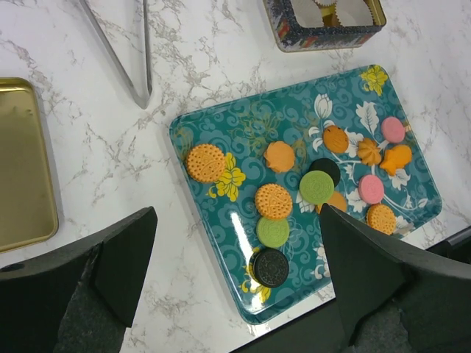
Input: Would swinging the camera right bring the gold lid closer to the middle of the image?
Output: no
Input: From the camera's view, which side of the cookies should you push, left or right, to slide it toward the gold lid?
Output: right
